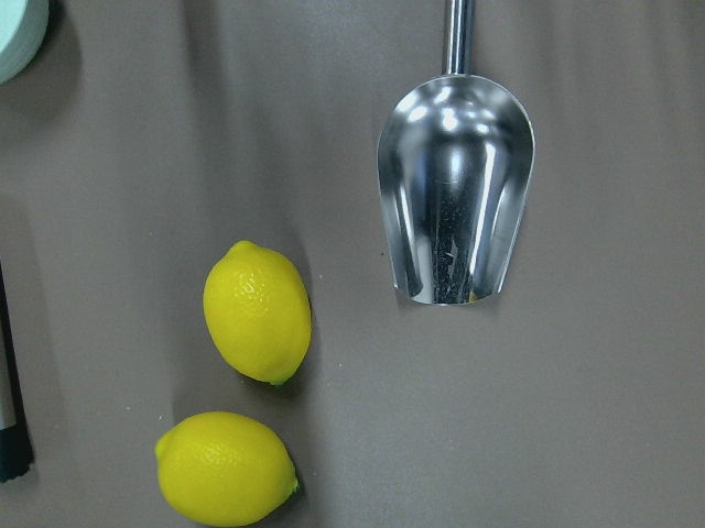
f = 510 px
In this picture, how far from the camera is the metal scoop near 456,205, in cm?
32.6 centimeters
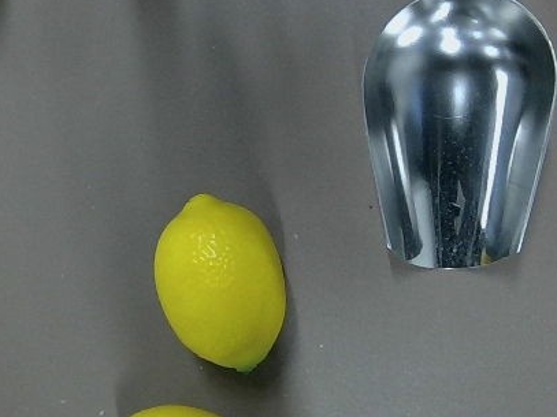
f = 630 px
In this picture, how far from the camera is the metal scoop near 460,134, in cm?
32.3 centimeters
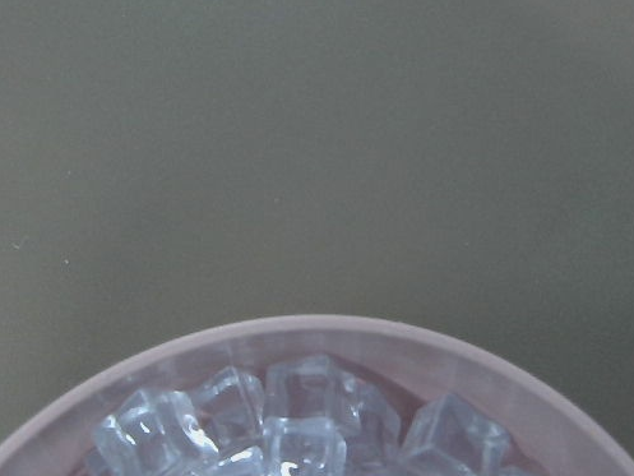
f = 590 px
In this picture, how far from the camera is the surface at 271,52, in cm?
26.0 centimeters
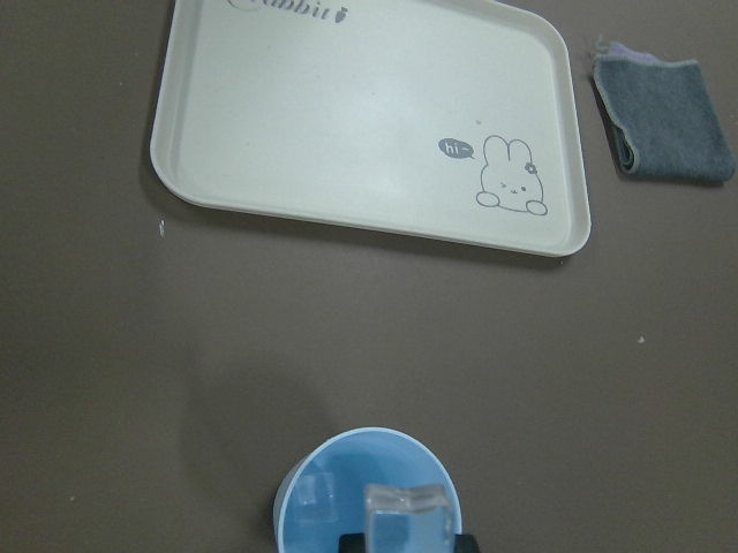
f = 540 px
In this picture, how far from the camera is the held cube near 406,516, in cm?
18.1 centimeters
